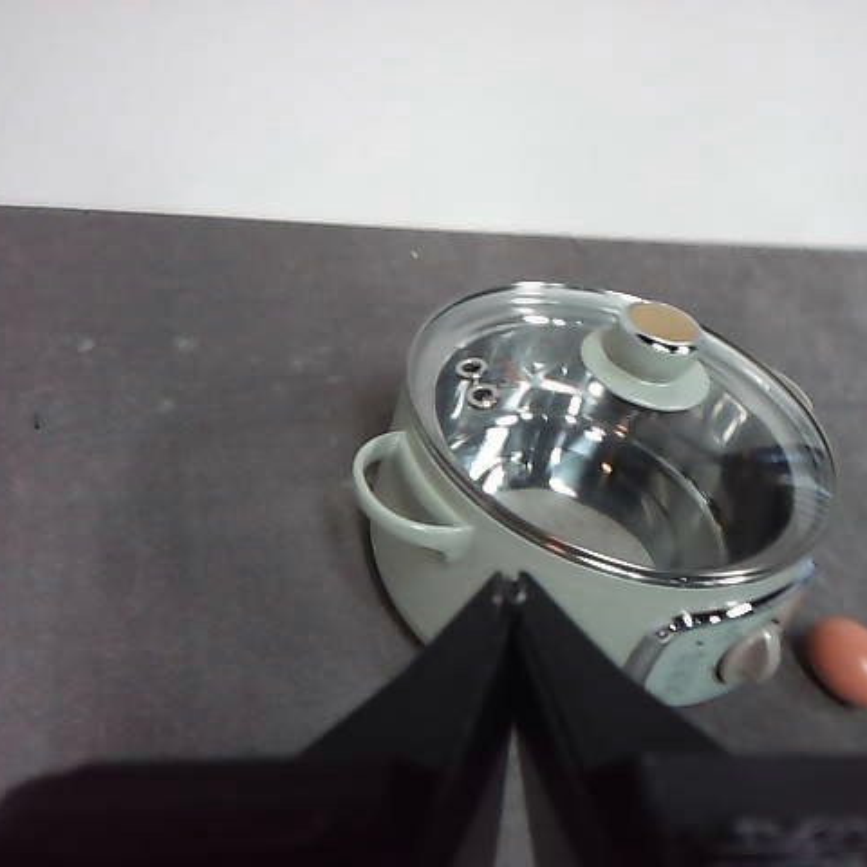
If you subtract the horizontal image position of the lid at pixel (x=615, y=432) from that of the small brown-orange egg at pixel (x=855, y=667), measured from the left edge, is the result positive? yes
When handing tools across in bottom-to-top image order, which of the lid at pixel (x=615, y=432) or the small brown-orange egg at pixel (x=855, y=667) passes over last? the lid
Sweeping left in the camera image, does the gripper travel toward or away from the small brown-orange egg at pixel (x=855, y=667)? away from
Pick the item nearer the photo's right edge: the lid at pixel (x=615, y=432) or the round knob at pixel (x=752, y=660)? the round knob
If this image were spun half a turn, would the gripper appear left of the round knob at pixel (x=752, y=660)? no
